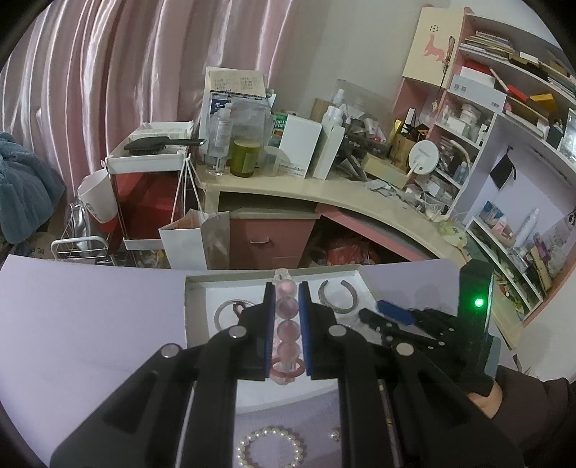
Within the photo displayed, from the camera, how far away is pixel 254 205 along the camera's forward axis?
2.226ft

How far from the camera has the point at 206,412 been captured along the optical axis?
41mm

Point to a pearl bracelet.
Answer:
(270, 448)

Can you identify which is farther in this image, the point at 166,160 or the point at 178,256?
the point at 178,256

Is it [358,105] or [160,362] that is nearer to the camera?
[160,362]

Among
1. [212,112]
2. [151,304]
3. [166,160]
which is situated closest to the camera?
[151,304]

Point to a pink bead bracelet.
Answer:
(286, 331)

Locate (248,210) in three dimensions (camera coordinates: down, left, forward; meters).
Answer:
(-0.074, 0.115, 0.654)

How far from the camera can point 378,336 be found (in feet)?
0.995

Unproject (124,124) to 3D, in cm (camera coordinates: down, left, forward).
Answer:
(-42.6, 62.7, 59.8)

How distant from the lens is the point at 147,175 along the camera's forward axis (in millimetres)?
565

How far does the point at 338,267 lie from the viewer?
37.3 cm

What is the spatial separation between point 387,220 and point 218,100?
0.641 meters

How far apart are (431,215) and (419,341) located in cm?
79.7

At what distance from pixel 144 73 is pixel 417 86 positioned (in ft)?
4.262

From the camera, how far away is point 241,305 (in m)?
0.293

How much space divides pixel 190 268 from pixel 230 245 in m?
0.174

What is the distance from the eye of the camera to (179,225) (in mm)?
522

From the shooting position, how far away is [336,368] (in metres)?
0.066
